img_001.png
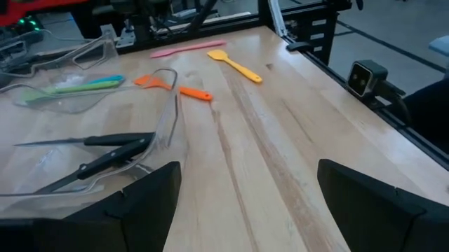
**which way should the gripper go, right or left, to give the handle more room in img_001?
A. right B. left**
A.

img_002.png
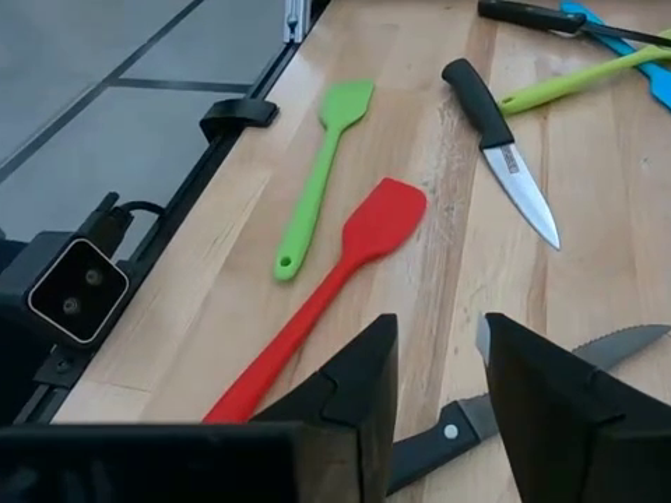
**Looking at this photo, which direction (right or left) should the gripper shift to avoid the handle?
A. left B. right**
A.

